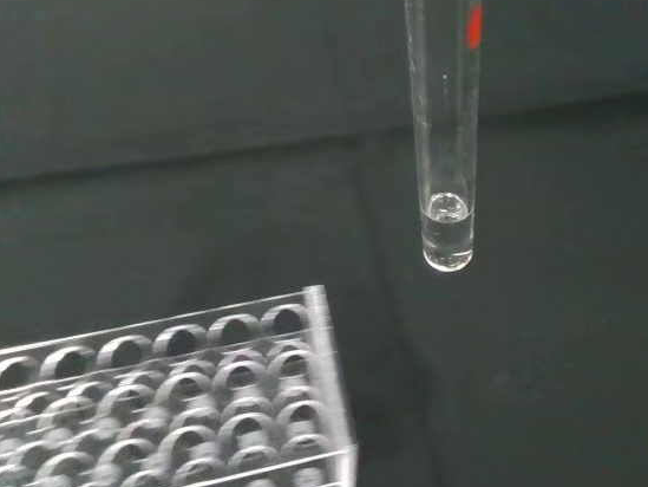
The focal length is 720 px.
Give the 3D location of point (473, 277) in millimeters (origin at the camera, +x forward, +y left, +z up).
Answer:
(438, -91, -21)

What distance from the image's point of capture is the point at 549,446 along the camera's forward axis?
37.3 centimetres

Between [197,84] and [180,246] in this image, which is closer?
[180,246]

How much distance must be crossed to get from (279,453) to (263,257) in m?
0.130

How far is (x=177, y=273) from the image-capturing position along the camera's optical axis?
0.442 metres

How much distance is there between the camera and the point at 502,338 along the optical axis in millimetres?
412

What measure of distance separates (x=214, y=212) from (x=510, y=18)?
12.21 inches

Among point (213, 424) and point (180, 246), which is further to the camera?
point (180, 246)

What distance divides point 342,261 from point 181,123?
170mm

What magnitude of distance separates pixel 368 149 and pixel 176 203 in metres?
0.138

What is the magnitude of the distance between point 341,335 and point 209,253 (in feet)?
0.330

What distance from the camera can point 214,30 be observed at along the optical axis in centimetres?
59.1

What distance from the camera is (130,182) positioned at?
488mm

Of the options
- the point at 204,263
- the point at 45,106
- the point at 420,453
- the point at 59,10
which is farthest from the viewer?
the point at 59,10

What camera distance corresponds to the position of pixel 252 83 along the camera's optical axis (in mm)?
551

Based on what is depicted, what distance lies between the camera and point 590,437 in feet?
1.231

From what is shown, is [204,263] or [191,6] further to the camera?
[191,6]

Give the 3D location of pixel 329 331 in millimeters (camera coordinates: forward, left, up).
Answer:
(416, -3, -51)

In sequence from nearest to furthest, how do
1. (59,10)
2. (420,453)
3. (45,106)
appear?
(420,453)
(45,106)
(59,10)

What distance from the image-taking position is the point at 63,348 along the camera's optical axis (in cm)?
35.3

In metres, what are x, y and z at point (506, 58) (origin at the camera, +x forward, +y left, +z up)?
(0.567, -0.145, 0.146)

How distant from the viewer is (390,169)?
0.494m

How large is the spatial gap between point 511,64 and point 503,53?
0.013 m
